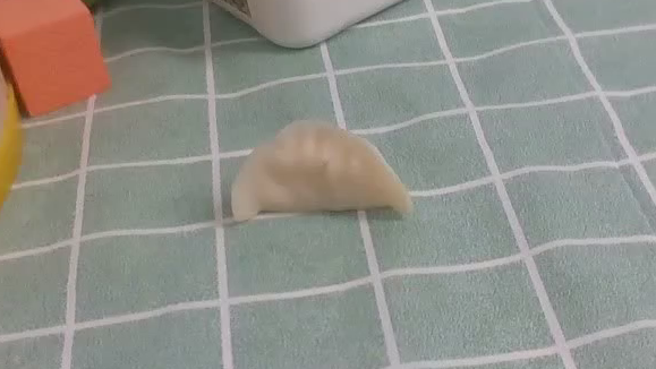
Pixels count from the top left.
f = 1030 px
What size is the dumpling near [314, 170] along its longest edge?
4.9 centimetres
